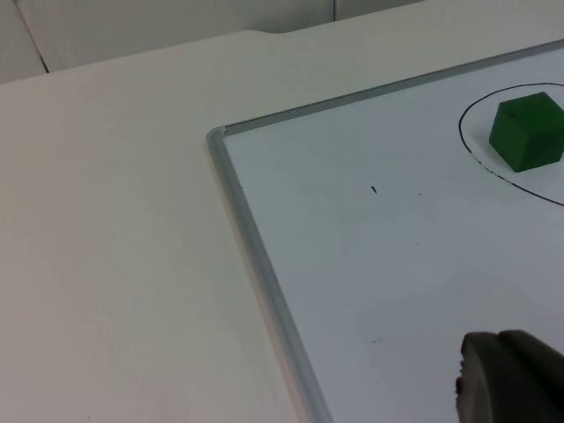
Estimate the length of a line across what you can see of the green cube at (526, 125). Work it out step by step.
Actual size ≈ 6.8 cm
Endpoints: (519, 98), (537, 167)
Size in pixels = √((537 − 519)² + (167 − 98)²) = 71 px
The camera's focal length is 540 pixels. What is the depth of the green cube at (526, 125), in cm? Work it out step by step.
Depth = focal length × actual size ÷ size in pixels = 540 × 6.8 ÷ 71 = 51.7 cm
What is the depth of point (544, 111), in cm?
50.8
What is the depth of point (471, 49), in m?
0.677
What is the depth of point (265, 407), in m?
0.387
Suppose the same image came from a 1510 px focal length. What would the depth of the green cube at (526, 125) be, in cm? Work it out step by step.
Depth = focal length × actual size ÷ size in pixels = 1510 × 6.8 ÷ 71 = 144.6 cm
